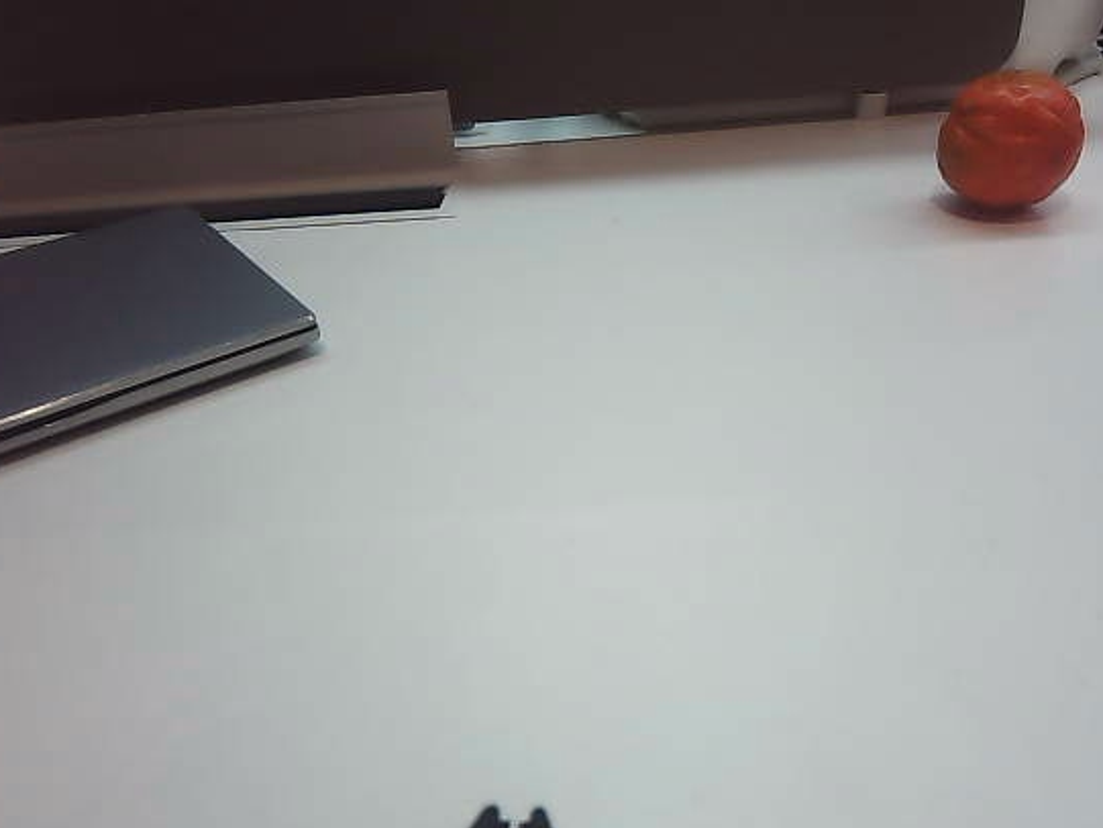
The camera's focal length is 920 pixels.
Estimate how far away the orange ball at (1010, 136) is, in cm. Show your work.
Physical size ≈ 7.3 cm
Opposite edges: (1010, 72), (1010, 209)
Size in the image = 209 - 72 = 137 px
Depth = focal length × physical size / size in the image = 920 × 7.3 / 137 = 49.0 cm
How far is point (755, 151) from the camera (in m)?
0.678
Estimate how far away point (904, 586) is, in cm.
30.1
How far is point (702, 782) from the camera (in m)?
0.248
